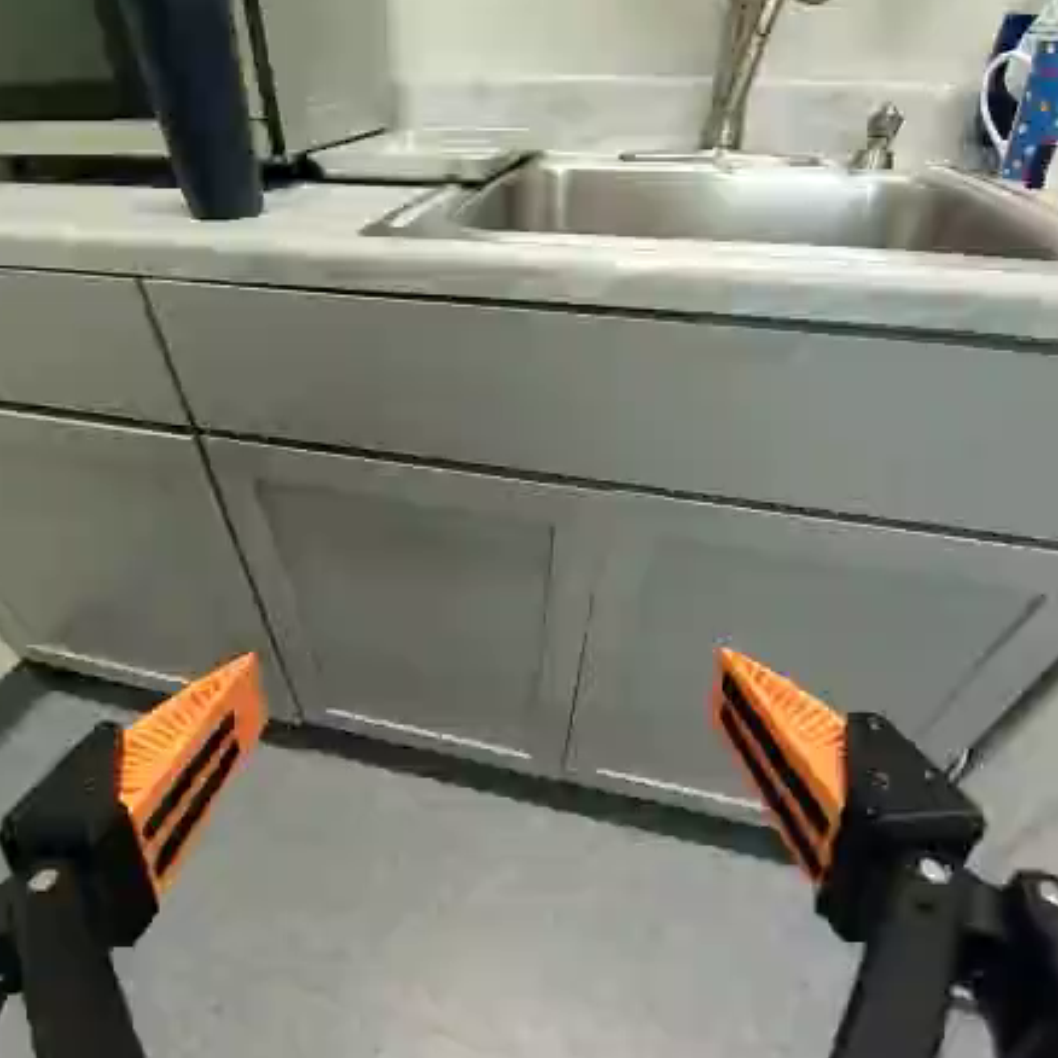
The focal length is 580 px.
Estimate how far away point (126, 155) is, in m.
0.649
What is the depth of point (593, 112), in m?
0.850
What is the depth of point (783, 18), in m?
0.754
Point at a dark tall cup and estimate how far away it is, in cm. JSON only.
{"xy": [179, 15], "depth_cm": 43.6}
